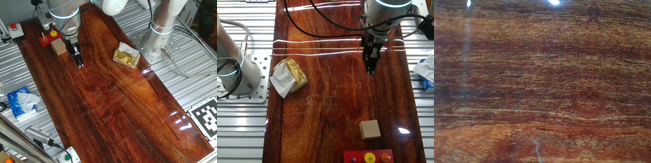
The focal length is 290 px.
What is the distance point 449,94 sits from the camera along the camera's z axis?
0.43 m

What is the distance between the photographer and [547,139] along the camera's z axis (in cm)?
42.1

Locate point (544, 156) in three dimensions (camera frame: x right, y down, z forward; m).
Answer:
(0.003, 0.108, 0.420)

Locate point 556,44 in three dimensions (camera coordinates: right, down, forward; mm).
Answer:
(20, -54, 426)

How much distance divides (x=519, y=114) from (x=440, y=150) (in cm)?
11.8

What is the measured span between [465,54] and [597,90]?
7.63 inches

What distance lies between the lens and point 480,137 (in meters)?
0.42

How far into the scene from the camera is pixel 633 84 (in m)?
0.42

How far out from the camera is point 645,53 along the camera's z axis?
1.378ft

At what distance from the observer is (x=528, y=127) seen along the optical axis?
42.2 cm

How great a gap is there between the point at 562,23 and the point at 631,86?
13.7 cm

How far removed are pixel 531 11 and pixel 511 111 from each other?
14.7cm

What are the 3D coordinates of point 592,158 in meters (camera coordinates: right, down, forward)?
(0.072, 0.112, 0.417)

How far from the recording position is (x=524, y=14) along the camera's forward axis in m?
0.43

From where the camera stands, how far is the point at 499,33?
429 millimetres

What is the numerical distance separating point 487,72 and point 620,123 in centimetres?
20.5

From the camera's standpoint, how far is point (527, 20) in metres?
0.43

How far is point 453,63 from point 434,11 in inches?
3.00
